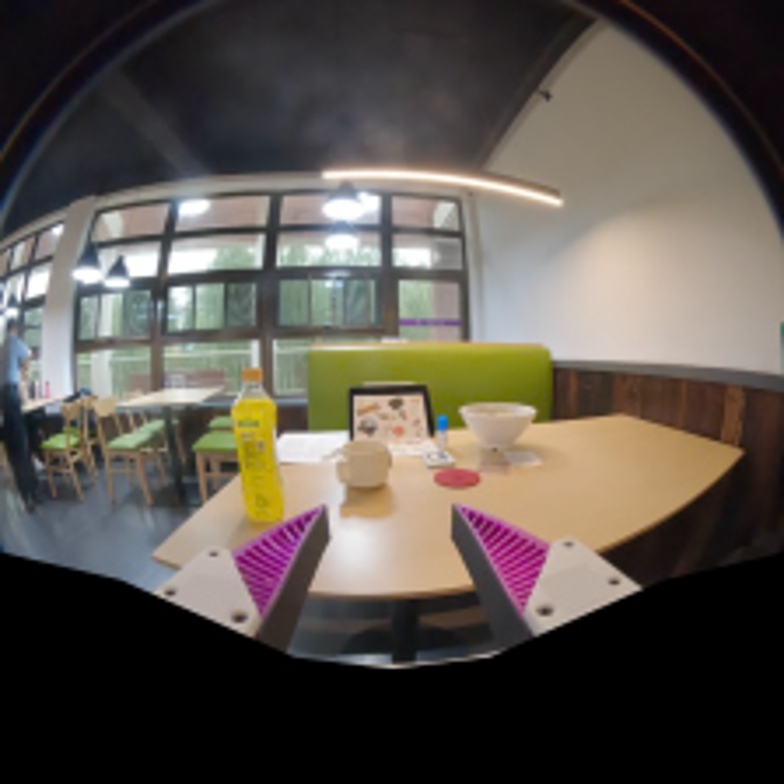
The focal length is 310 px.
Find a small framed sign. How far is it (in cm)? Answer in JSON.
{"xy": [393, 411], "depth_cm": 92.5}
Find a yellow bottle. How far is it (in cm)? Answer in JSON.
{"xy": [257, 449], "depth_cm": 38.6}
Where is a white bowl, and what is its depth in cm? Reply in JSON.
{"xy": [498, 428], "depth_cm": 69.1}
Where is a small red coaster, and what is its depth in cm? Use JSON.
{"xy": [456, 474], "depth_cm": 58.3}
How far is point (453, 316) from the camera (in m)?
3.569
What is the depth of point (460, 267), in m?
3.524
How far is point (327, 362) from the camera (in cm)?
147.8
